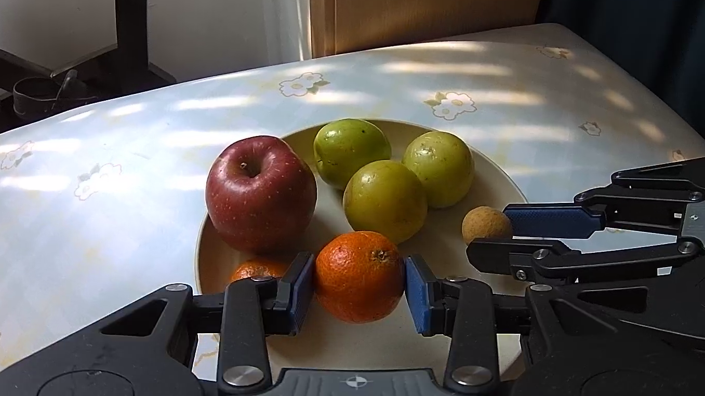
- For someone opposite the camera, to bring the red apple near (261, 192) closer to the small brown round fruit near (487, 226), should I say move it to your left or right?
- Left.
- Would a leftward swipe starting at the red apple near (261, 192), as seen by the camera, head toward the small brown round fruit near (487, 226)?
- No.
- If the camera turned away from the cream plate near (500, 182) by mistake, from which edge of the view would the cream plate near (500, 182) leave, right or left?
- Right.
